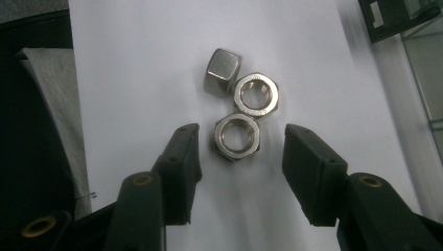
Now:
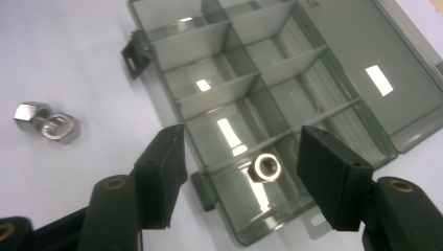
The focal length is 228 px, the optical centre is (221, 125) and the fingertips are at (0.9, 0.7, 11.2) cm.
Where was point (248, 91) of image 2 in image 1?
out of view
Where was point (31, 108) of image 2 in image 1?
[234, 60]
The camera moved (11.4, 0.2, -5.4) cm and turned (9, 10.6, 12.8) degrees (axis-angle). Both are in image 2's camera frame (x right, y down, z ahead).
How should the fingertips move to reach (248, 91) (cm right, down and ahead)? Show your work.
In image 1: out of view, so can't triangulate
Depth by eye: about 19.1 cm
Right of the camera = (x - centre x) * depth / focal length = (248 - 221) * 19.1 / 228 = 2.3 cm
Down from the camera = (y - centre y) * depth / focal length = (91 - 125) * 19.1 / 228 = -2.8 cm
Offset = (right, down, depth) - fingertips = (2.3, -2.8, 19.1) - (0.9, 0.7, 11.2) = (1.4, -3.5, 7.9) cm
If I closed now, would that point be between the fingertips? no
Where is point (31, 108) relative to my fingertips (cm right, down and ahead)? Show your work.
In image 1: (234, 60)
Lens distortion: small
Corrected for the turn = (234, 60) rotated by (-9, -10.6, -12.8) degrees = (182, 100)
Shift in x = 182 - 31 = 151 px
Pixels from centre = 182 - 221 = -39 px
Depth = (focal length * move right - pixels from centre * move ahead) / shift = (228 * 11.4 - (-39) * (-5.4)) / 151 = (2599.2 - 210.6) / 151 = 2388.6 / 151 = 15.8 cm
Right of the camera = (x - centre x) * depth / focal length = (31 - 221) * 15.8 / 228 = -13.2 cm
Down from the camera = (y - centre y) * depth / focal length = (108 - 125) * 15.8 / 228 = -1.2 cm
Offset = (right, down, depth) - fingertips = (-13.2, -1.2, 15.8) - (0.9, 0.7, 11.2) = (-14.1, -1.9, 4.6) cm
If I closed now, would that point be between the fingertips? no
